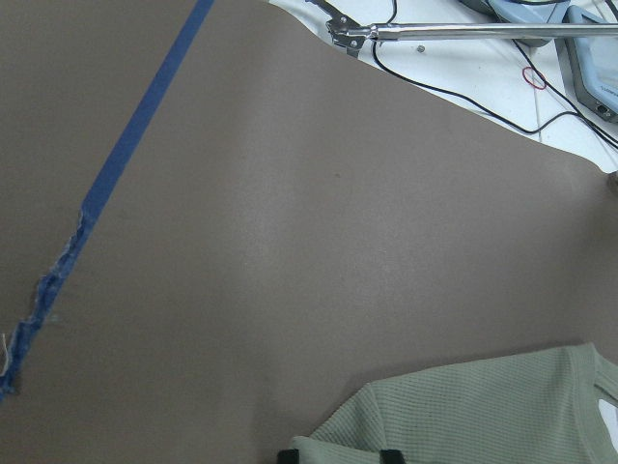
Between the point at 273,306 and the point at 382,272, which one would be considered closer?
the point at 273,306

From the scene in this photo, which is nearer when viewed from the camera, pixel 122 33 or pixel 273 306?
pixel 273 306

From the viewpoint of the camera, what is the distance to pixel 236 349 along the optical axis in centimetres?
21.4

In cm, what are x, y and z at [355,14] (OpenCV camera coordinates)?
(5.8, -27.5, 56.3)

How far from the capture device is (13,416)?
0.566 ft

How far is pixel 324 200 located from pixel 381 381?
109 mm

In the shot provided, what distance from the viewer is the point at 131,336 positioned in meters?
0.201

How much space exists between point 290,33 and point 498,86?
0.384 m

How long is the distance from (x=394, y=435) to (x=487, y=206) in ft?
0.587

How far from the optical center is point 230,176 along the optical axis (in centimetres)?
25.8

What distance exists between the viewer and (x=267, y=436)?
0.202 metres

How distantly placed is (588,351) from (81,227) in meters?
0.312

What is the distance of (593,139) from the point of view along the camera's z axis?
0.627 m

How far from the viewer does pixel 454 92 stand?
1.839 ft

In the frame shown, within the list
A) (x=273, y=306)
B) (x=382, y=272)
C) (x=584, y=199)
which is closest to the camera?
(x=273, y=306)

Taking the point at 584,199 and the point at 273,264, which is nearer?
the point at 273,264

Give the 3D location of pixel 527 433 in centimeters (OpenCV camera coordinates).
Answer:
(12.2, 11.1, 25.0)

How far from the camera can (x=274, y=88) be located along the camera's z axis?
301mm

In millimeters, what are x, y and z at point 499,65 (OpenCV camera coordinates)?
(266, -237, 627)

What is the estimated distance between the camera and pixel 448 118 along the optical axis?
13.94 inches

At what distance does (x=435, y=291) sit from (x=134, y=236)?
173mm

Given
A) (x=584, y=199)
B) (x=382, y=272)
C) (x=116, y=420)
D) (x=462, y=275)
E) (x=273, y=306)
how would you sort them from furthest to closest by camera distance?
(x=584, y=199)
(x=462, y=275)
(x=382, y=272)
(x=273, y=306)
(x=116, y=420)

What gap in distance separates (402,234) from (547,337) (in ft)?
0.378
